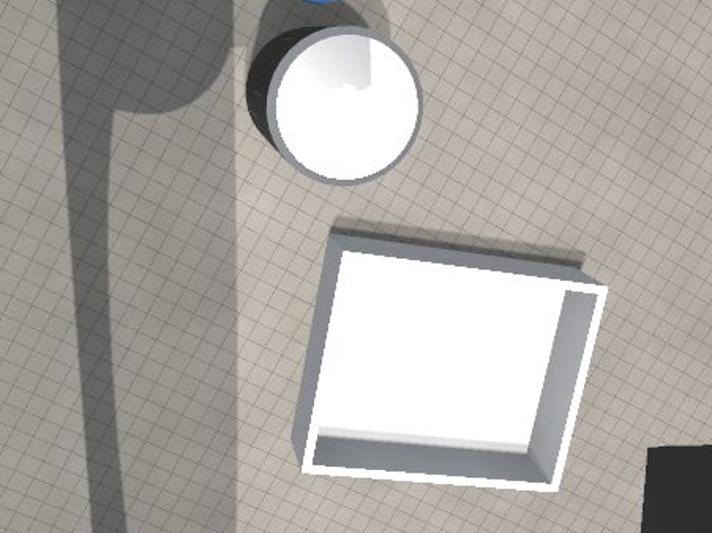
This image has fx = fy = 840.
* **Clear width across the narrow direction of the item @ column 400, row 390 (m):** 0.125m
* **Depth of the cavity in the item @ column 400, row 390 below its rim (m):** 0.038m
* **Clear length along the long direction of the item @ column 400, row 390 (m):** 0.154m
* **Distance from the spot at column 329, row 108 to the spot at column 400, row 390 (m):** 0.226m
